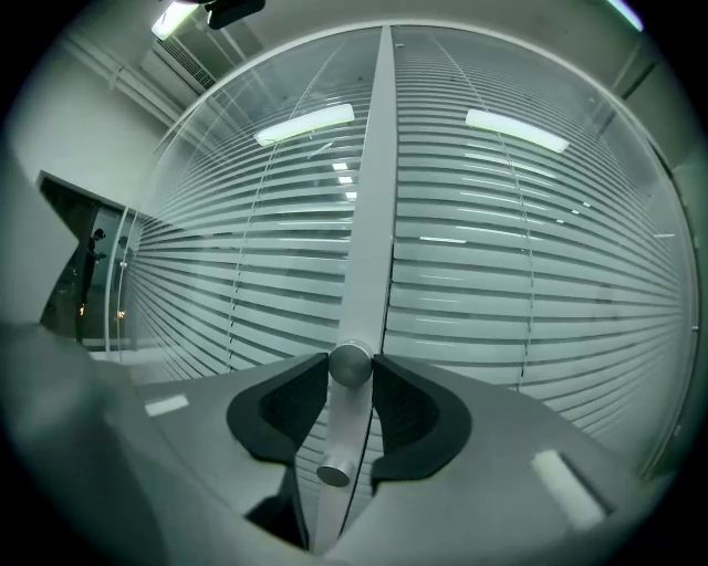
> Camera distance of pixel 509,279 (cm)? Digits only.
11.9
